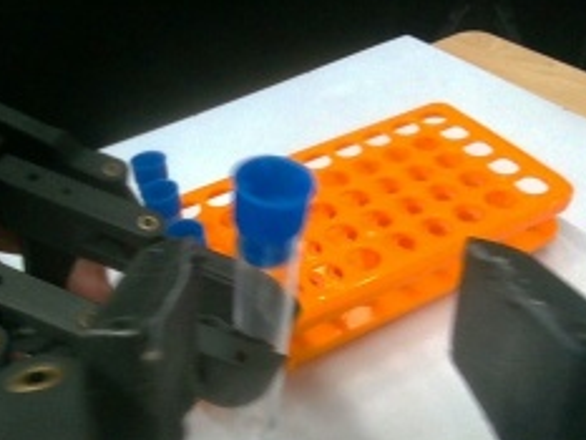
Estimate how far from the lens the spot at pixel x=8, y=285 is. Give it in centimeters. 12.2 centimeters.
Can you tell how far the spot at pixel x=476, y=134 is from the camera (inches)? 14.2 inches.
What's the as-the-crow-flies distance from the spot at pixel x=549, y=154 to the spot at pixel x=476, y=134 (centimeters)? 9.2 centimeters.
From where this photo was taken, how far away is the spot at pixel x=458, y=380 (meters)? 0.279 meters.
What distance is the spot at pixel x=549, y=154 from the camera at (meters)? 0.416 meters.
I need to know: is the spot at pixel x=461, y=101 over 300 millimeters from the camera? Yes.
